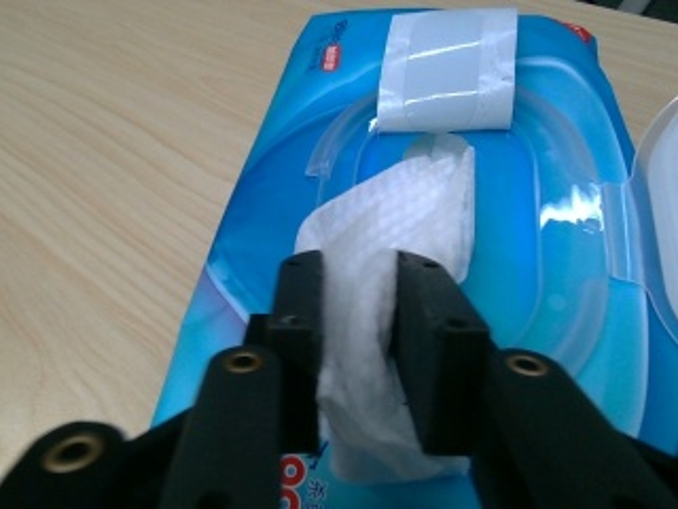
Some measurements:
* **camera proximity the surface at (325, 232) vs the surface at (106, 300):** the surface at (325, 232)
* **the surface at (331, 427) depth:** 8 centimetres
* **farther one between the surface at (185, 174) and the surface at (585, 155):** the surface at (185, 174)
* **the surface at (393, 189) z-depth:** 10 centimetres
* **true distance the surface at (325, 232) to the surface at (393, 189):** 2 centimetres
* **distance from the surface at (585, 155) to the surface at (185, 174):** 17 centimetres
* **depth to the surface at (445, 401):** 7 centimetres
